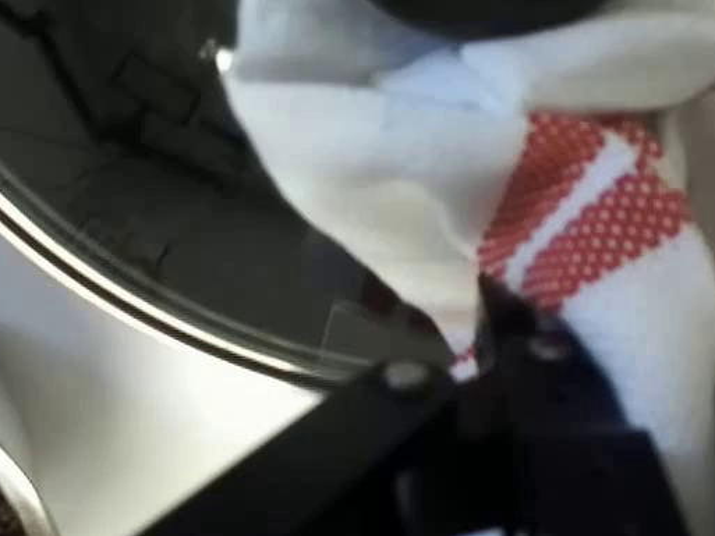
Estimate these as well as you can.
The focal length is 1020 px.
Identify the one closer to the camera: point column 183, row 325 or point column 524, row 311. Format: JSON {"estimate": "point column 524, row 311"}
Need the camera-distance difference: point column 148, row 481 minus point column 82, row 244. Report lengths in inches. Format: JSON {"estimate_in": 7.2}
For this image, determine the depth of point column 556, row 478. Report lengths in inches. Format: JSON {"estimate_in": 3.9}
